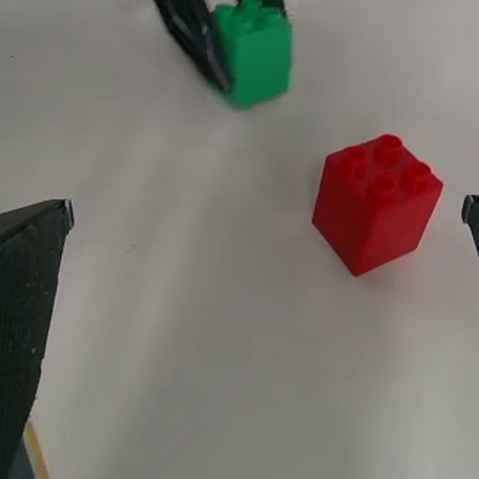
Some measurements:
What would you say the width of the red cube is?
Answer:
~4.7 cm
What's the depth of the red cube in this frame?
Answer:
~19.4 cm
